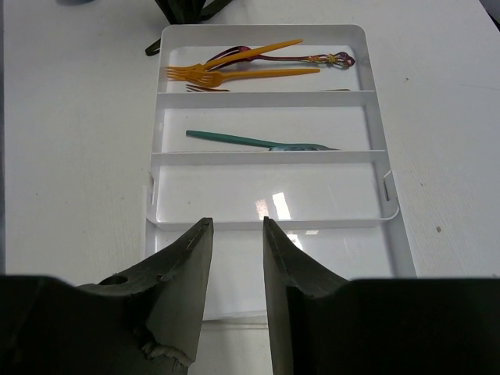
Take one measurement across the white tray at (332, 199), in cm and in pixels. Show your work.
Actual size ≈ 27.4 cm
Opposite edges: (151, 183), (383, 134)
Size in the image = √((383 - 151)² + (183 - 134)²) = 237 px
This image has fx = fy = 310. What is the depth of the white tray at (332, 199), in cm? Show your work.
Distance = focal length · actual size / size in the image = 310 · 27.4 / 237 = 35.8 cm
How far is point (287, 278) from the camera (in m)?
0.08
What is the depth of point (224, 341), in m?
0.31
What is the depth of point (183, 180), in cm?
36.1
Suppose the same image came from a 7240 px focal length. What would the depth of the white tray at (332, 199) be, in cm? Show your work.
Distance = focal length · actual size / size in the image = 7240 · 27.4 / 237 = 837.0 cm
